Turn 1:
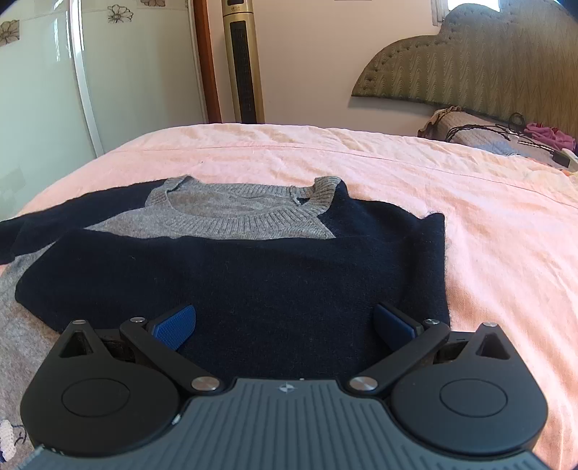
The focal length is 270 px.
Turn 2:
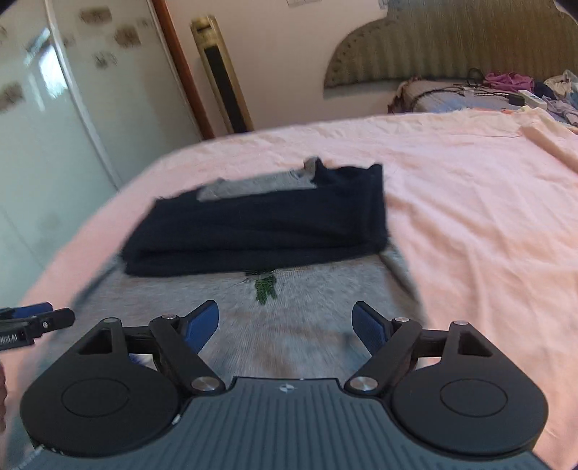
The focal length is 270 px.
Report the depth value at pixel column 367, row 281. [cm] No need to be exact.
21 centimetres
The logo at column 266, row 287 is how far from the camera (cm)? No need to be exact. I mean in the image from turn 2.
23 centimetres
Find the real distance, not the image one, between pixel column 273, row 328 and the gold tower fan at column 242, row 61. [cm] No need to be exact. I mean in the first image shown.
107 centimetres
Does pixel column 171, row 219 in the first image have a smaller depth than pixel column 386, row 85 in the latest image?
yes
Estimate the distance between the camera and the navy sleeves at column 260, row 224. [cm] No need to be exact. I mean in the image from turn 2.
29 centimetres
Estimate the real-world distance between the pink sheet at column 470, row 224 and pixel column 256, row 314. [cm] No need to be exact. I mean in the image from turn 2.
21 centimetres
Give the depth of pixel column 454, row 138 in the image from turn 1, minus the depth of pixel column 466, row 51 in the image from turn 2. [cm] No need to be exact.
-16 centimetres
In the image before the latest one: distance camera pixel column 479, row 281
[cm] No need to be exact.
14 centimetres
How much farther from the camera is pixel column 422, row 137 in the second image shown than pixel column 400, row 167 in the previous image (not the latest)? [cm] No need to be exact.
11 centimetres
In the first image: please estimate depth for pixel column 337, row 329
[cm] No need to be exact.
12 centimetres
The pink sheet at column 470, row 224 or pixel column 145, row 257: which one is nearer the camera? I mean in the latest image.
the pink sheet at column 470, row 224
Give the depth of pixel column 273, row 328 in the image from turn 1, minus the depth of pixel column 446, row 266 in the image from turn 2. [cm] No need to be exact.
-7 centimetres
